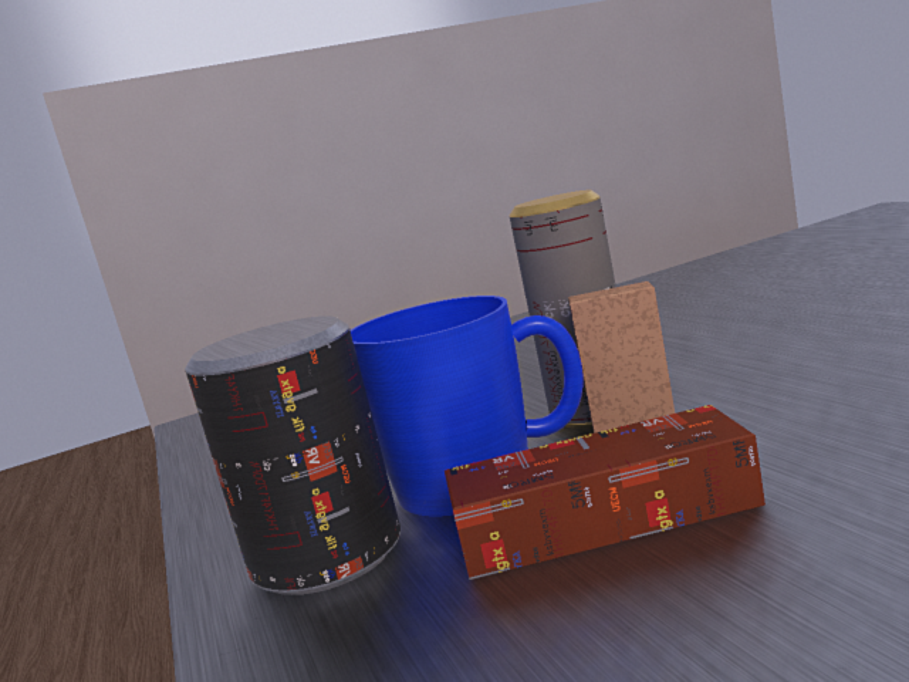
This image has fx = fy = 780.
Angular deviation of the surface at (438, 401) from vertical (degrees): 3 deg
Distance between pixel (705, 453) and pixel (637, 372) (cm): 10.0 centimetres
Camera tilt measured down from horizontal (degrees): 13 deg
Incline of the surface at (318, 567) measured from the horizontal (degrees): 90 deg
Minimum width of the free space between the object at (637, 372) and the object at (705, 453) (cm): 5.2 centimetres
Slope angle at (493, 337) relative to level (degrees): 89 deg
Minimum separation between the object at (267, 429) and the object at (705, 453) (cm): 2.8 centimetres
